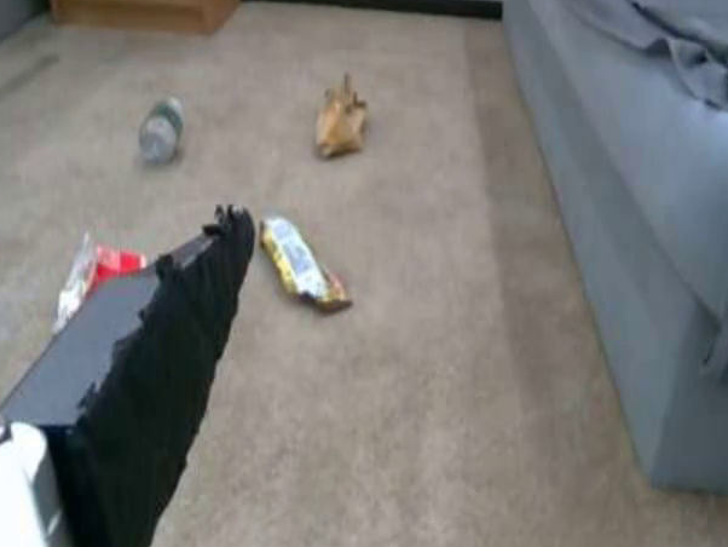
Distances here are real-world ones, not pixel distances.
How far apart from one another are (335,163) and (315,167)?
0.040m

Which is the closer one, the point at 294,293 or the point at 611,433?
the point at 611,433

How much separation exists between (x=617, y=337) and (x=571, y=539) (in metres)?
0.203

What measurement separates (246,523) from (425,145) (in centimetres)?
72.3

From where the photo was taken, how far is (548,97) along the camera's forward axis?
1.034 m

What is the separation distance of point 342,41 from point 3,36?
81.0cm

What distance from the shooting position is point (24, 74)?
1373mm

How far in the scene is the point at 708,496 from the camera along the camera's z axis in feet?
1.807

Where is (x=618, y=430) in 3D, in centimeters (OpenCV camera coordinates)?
(27.8, 12.9, 61.6)

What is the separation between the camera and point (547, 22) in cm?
100.8

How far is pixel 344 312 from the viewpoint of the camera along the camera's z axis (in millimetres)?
772

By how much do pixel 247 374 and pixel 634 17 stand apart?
0.526 m

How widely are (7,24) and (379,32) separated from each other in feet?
3.036

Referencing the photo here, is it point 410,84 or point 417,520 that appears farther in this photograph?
point 410,84

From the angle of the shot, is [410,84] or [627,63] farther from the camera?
[410,84]

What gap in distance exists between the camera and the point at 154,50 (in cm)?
151.3

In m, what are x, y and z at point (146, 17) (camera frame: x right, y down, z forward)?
(-0.565, -0.510, 1.621)

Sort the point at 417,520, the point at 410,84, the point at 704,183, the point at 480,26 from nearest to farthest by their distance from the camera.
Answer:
the point at 704,183, the point at 417,520, the point at 410,84, the point at 480,26

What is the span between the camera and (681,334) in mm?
486

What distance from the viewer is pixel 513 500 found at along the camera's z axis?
0.560 meters

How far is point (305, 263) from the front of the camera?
79.8 centimetres

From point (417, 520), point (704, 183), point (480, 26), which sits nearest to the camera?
point (704, 183)

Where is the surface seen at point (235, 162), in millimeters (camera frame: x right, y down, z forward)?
(-223, -148, 1077)
